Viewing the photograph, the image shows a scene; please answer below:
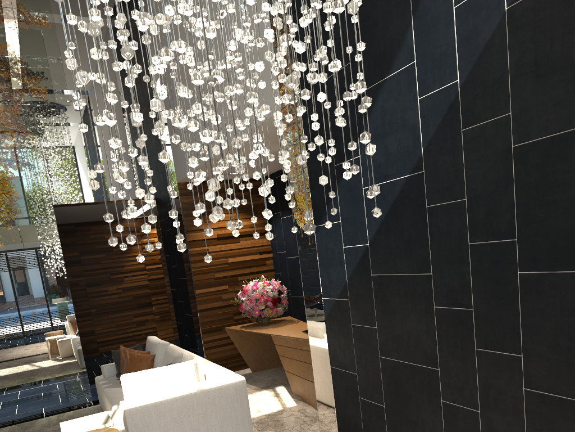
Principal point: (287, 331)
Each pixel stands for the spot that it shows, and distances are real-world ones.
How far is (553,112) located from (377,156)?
114 centimetres

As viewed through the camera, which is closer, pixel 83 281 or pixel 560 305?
pixel 560 305

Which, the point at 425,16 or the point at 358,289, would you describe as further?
the point at 358,289

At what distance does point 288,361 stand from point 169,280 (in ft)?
11.0

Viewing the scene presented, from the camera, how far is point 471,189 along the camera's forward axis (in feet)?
7.80

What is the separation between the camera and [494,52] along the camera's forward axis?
2.13m

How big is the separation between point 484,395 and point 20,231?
6.04m

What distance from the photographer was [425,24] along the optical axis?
243 centimetres

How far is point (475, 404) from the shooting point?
2.62 m

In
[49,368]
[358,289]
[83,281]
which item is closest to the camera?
[358,289]

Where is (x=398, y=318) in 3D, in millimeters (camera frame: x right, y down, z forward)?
(700, -87, 3055)

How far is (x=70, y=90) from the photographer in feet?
23.5

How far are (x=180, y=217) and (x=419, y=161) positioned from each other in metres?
4.80

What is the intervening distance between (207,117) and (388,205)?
1181mm

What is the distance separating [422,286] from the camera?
9.21 feet

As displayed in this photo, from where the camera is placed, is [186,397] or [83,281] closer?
[186,397]

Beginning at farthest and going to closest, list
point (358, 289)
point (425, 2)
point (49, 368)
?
1. point (49, 368)
2. point (358, 289)
3. point (425, 2)

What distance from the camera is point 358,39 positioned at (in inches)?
114

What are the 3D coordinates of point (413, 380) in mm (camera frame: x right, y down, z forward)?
(789, 301, 3043)

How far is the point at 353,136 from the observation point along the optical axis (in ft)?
10.2

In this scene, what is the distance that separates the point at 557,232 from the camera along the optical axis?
6.67ft

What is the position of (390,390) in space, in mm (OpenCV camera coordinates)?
(696, 388, 3269)

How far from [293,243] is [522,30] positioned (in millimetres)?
4817
